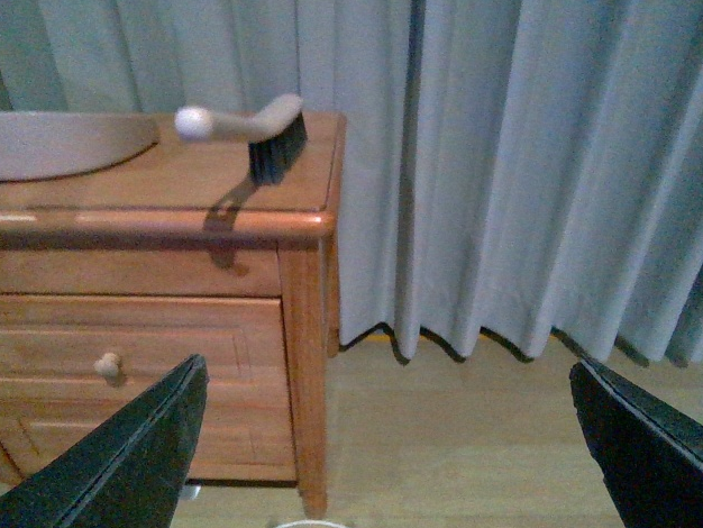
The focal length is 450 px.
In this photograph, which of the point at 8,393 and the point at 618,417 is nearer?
the point at 618,417

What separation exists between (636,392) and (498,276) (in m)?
0.86

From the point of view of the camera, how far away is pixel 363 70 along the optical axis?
0.71 metres

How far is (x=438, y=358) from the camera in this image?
1.04m

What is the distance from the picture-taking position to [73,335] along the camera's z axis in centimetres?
47.2

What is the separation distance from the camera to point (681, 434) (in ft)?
0.24

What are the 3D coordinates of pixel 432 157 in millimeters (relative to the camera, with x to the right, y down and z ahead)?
(137, -178, 755)

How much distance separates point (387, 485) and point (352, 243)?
0.44 m

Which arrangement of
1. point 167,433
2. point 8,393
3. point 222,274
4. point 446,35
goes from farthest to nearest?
point 446,35
point 8,393
point 222,274
point 167,433

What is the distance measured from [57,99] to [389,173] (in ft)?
1.88

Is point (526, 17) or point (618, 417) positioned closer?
point (618, 417)

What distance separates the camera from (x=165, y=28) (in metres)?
0.69

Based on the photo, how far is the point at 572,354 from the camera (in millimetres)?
1055

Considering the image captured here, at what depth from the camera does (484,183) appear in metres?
0.78

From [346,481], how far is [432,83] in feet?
2.15

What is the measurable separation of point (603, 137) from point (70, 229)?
2.459ft

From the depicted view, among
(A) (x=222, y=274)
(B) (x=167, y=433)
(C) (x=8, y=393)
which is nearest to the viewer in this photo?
(B) (x=167, y=433)

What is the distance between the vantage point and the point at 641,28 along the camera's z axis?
0.64 metres

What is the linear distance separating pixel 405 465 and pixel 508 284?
41.8 centimetres

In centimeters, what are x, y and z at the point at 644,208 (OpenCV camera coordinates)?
(51.5, -9.8, 78.3)

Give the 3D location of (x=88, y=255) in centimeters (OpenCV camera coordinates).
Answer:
(-24.3, -0.8, 40.9)

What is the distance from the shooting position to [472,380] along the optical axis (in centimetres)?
98.0

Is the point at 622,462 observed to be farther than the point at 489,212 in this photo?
No
